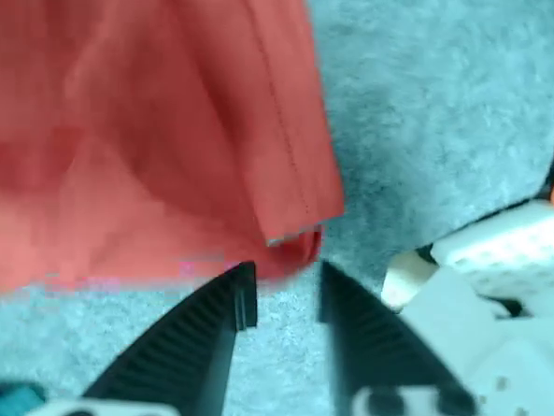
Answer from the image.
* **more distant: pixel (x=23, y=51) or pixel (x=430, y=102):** pixel (x=430, y=102)
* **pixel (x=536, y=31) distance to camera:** 16 cm
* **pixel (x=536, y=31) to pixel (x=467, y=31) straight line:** 3 cm
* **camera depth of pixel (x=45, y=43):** 14 cm
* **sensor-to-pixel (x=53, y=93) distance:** 15 cm
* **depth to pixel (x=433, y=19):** 16 cm
